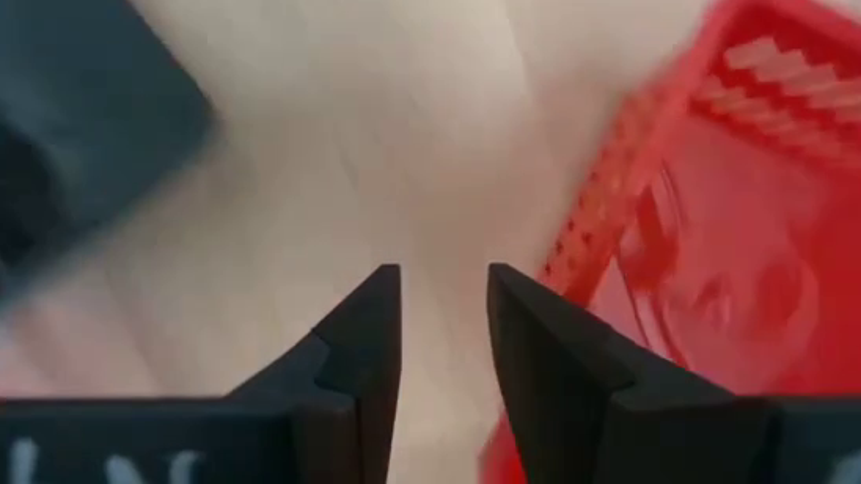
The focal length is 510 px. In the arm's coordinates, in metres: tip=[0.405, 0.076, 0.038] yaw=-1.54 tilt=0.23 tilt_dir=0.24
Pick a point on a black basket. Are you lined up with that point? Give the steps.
Black basket: pixel (14, 123)
Spot straight below the gripper: (447, 241)
Offset right in the picture ≈ -0.129 m
Offset up in the picture ≈ 0.036 m
Picture right, in the arm's axes = (cos(yaw), sin(yaw)) = (cos(-1.54), sin(-1.54)) = (0.031, -1.000)
Picture up, in the arm's axes = (-sin(yaw), cos(yaw)) = (1.000, 0.031)
Move = offset right × picture right + offset up × picture up = -0.129 × (0.031, -1.000) + 0.036 × (1.000, 0.031) = (0.032, 0.130) m
Goal = tip + move = (0.405, 0.076) + (0.032, 0.130) = (0.437, 0.206) m
Distance to move = √(0.032² + 0.130²) = 0.134 m
Lined up (within 0.02 m)? 0.134 ≥ 0.02, so no
